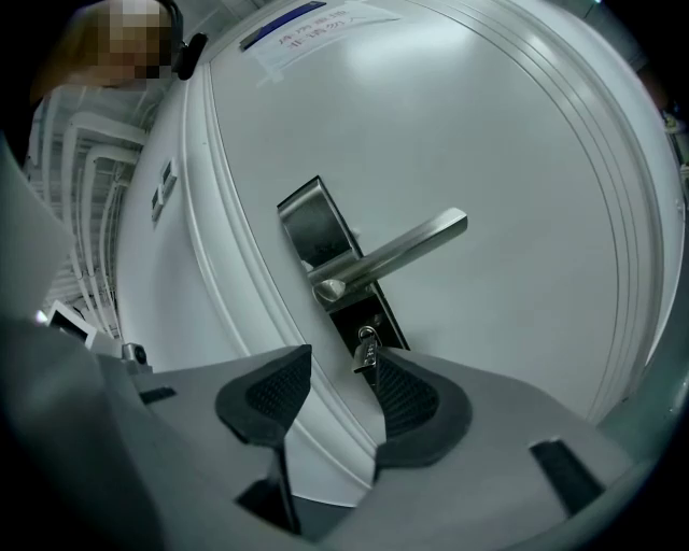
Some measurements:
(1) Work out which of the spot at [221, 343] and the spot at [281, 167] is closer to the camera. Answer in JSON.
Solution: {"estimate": "spot at [281, 167]"}
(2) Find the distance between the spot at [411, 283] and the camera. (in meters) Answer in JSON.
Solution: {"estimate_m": 0.171}
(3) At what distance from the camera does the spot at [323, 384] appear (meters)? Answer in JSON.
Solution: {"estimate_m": 0.218}
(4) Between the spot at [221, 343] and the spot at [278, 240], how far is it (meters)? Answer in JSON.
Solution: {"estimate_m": 0.259}
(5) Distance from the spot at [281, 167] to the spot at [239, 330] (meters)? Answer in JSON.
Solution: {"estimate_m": 0.249}
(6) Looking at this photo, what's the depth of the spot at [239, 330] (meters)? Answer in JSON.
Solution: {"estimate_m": 0.217}
